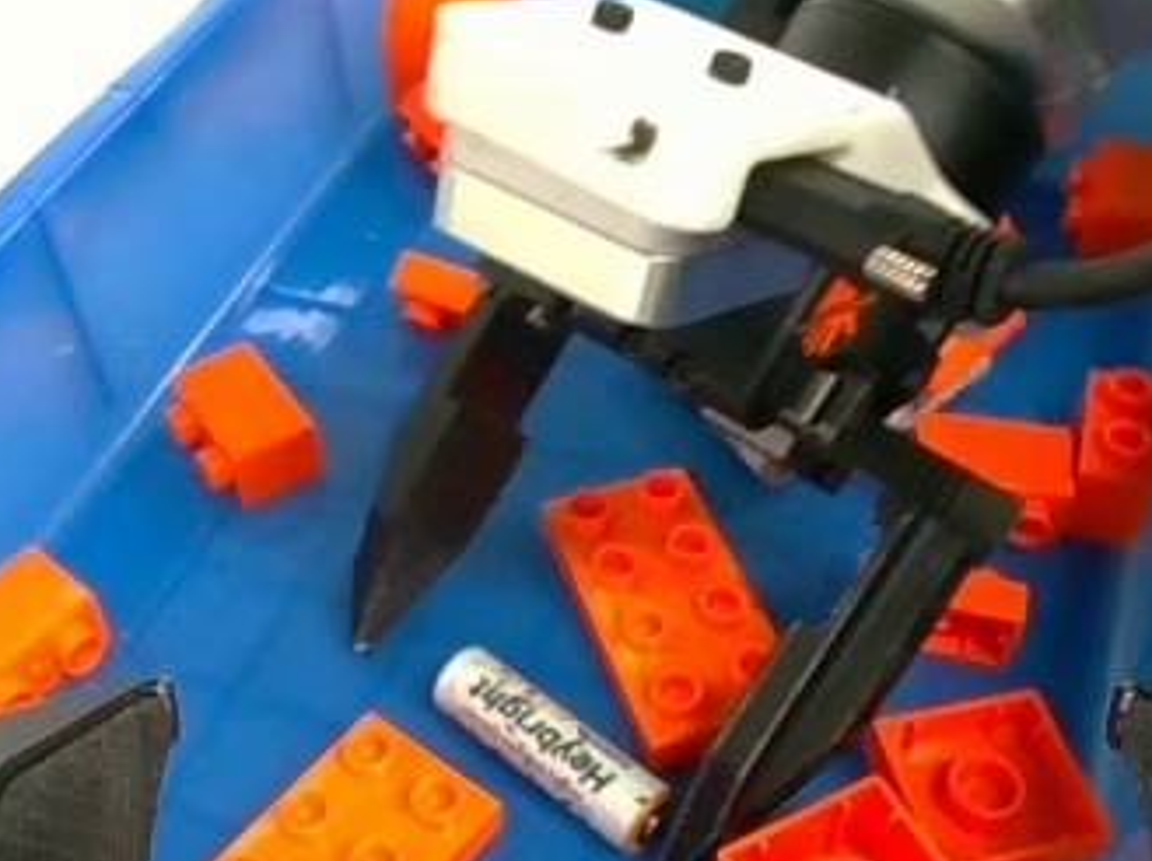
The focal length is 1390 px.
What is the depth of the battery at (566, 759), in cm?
25.3
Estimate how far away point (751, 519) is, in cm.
28.0
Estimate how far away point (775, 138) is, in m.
0.17
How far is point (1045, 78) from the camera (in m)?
0.20
